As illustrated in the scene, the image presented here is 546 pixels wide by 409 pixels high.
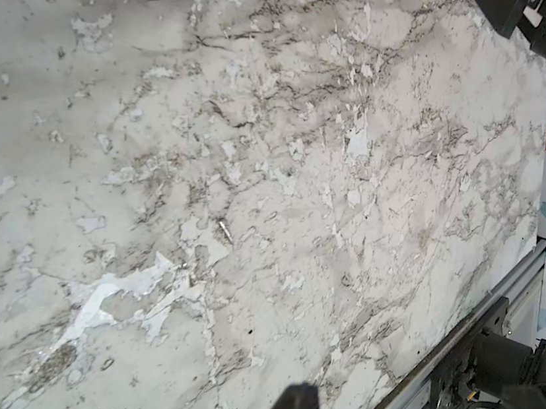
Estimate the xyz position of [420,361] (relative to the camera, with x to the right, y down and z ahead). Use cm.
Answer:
(14.7, 14.7, 43.5)

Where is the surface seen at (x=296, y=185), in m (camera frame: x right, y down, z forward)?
(0.016, -0.011, 0.275)

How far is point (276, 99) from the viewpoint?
25.2cm

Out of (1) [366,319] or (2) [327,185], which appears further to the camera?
(1) [366,319]

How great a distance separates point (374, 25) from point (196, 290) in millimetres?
190

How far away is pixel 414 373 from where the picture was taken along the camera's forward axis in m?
0.427

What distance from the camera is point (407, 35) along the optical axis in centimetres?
31.9

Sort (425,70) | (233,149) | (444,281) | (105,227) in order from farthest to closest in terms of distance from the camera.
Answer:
(444,281), (425,70), (233,149), (105,227)

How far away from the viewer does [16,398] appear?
205mm

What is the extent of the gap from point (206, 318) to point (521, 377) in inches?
14.46

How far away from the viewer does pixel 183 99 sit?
0.717ft

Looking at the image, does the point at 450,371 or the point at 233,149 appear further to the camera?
the point at 450,371

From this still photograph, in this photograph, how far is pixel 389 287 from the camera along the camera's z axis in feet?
1.211

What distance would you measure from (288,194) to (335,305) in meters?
0.095

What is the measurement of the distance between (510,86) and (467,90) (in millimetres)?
121

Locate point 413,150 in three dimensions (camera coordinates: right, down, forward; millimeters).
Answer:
(116, -41, 354)

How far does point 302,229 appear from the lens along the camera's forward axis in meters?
0.286

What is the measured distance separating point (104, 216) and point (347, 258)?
0.545 feet

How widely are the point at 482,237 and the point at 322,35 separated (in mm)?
338

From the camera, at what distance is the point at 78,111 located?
0.194m

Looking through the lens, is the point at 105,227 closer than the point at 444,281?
Yes

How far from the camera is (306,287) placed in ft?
0.979

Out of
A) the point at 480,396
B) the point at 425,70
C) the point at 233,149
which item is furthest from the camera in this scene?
the point at 480,396
